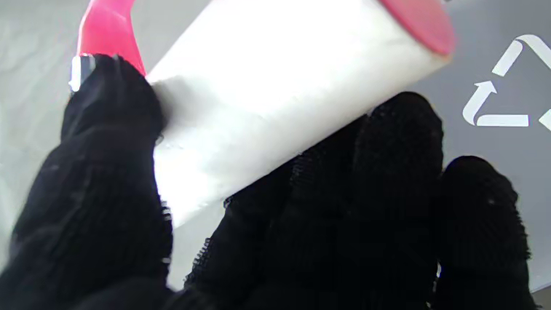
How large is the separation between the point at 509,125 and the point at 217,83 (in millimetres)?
231

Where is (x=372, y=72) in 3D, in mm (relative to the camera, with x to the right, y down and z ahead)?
(19, -17, 81)

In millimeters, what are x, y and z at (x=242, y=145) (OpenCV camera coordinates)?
(-9, -3, 104)

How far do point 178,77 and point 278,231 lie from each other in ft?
0.160

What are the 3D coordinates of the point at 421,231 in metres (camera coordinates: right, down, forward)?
(0.035, 0.018, 0.099)

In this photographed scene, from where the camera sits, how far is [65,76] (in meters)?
0.723

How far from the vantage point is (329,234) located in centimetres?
10.5

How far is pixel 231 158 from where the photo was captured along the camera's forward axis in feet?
0.358

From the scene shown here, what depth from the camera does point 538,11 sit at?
0.918 feet

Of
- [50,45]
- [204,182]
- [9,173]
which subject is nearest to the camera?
[204,182]

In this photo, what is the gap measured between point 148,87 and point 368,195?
2.45 inches

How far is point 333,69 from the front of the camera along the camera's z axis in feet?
0.270

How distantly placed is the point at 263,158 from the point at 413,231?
42 mm

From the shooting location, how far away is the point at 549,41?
0.269m

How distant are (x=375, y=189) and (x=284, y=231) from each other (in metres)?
0.027

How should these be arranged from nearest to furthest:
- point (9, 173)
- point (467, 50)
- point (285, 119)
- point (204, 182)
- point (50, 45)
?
point (285, 119), point (204, 182), point (467, 50), point (9, 173), point (50, 45)

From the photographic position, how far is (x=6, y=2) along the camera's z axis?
0.828 meters

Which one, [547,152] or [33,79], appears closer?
[547,152]

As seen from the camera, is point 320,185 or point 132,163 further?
point 320,185

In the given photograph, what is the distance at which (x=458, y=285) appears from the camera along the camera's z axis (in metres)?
0.095

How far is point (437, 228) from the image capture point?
3.91 inches

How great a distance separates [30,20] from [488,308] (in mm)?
951

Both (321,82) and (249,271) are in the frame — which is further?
(249,271)
